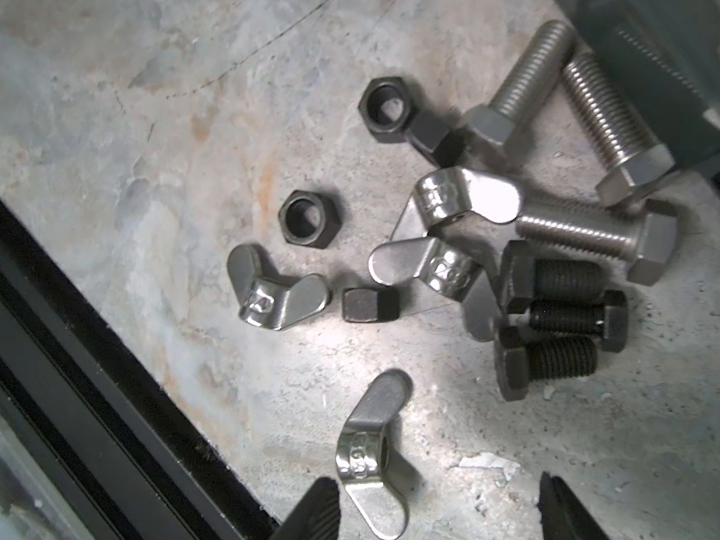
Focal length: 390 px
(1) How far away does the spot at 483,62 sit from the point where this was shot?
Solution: 5.8 inches
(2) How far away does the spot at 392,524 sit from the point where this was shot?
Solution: 5.6 inches
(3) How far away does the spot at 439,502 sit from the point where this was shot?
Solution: 5.9 inches
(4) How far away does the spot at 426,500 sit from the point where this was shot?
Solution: 6.0 inches
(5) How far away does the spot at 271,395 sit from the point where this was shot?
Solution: 7.1 inches
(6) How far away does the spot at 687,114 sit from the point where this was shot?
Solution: 3.8 inches
